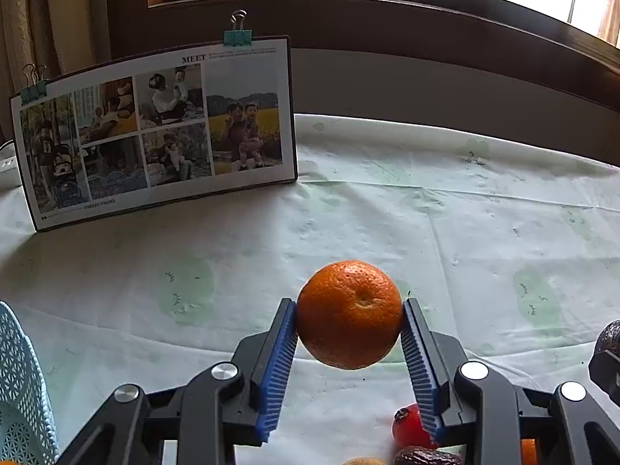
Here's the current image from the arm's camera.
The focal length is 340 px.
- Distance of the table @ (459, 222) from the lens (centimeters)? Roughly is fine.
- 30 centimeters
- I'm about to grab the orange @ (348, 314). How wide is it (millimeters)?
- 37 millimeters
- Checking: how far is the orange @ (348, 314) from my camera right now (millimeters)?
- 105 millimeters
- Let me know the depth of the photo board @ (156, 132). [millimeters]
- 260 millimeters
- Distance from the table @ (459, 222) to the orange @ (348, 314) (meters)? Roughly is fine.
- 0.22 meters
